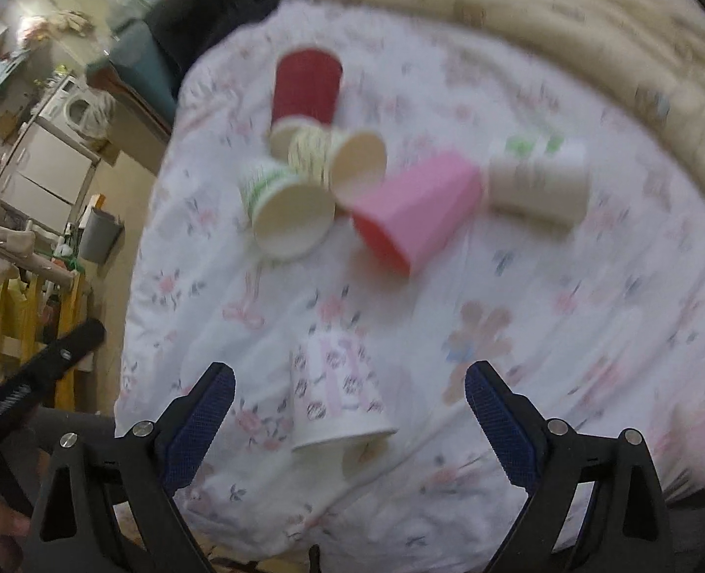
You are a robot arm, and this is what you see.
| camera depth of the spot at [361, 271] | 26 centimetres |
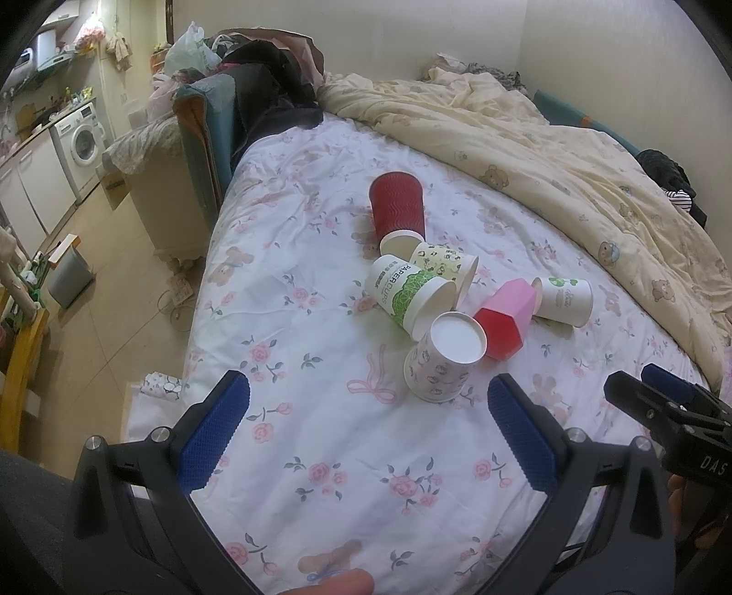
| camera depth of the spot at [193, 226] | 74 centimetres |
